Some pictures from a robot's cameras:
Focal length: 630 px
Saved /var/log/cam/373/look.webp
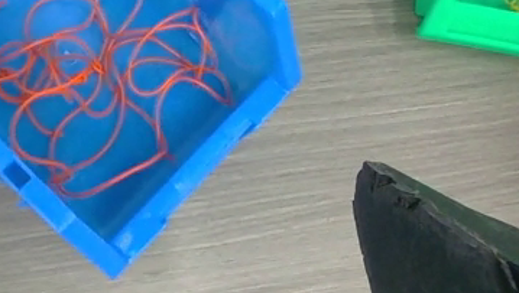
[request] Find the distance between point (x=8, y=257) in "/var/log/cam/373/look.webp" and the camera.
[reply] Around 35.5cm.
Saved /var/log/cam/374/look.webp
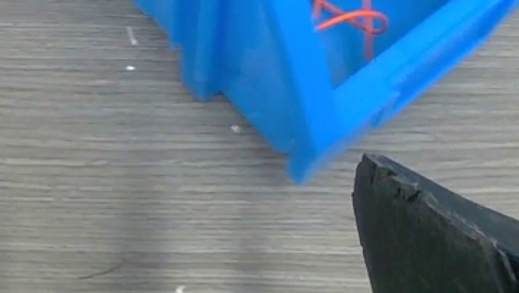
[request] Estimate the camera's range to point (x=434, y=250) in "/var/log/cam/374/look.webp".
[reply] Around 11.0cm.
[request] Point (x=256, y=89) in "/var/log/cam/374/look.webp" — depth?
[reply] Around 24.1cm.
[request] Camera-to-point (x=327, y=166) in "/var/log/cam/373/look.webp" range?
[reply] Around 41.5cm.
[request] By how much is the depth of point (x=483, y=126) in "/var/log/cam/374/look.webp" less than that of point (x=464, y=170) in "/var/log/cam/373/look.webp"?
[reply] 15.0cm.
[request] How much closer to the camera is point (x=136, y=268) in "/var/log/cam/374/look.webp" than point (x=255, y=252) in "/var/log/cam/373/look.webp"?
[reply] 15.2cm.
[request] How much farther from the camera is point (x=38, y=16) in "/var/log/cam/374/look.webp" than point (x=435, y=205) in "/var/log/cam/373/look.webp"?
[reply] 17.3cm.
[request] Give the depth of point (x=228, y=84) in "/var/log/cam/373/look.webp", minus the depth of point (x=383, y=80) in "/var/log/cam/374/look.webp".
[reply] 16.5cm.
